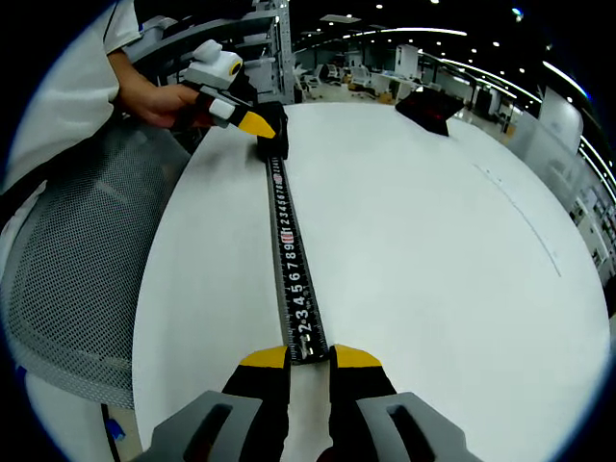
The case seen at (x=274, y=122) to the point at (x=168, y=231), how far?
(A) 31.8 centimeters (B) 20.3 centimeters
Answer: (B)
Estimate depth: the point at (x=346, y=320).
(A) 14.0 centimeters (B) 22.1 centimeters
Answer: (A)
How big is the depth gap between the case seen at (x=274, y=122) and the blade seen at (x=293, y=270)?
(A) 7.0 centimeters (B) 5.0 centimeters (C) 14.0 centimeters (D) 9.9 centimeters
Answer: (D)
How much distance separates the camera from the point at (x=188, y=343)?
(A) 12.6 centimeters (B) 21.6 centimeters (C) 7.4 centimeters
Answer: (A)
Is the point at (x=339, y=289) farther from the camera than the point at (x=240, y=203)?
(A) Yes (B) No
Answer: (B)
Depth of the point at (x=216, y=287) from the viewer?
(A) 23.4 centimeters (B) 15.8 centimeters (C) 10.6 centimeters (D) 7.2 centimeters
Answer: (B)
